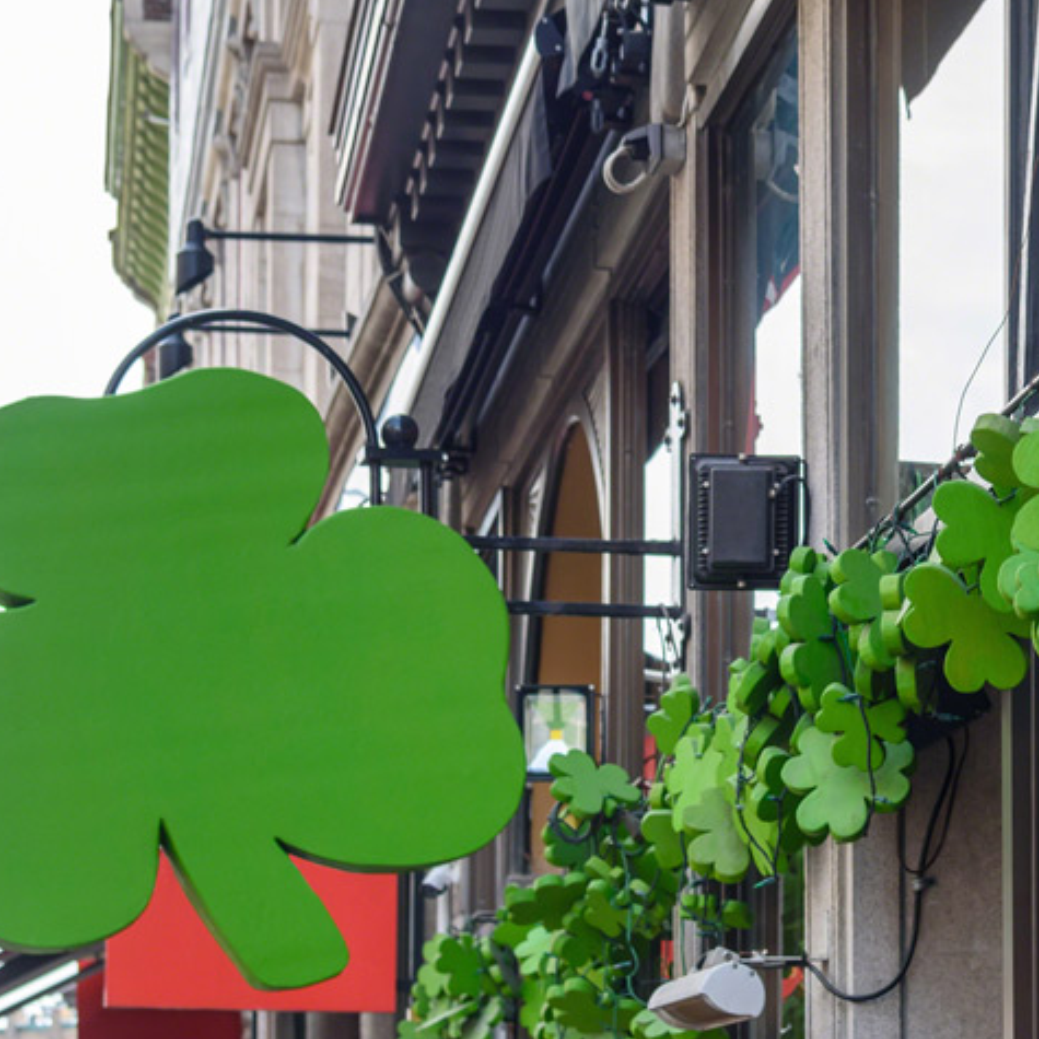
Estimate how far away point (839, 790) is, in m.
6.914
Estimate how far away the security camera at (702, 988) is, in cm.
751.2
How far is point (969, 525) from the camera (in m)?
5.613
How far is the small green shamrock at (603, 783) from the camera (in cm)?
978.1
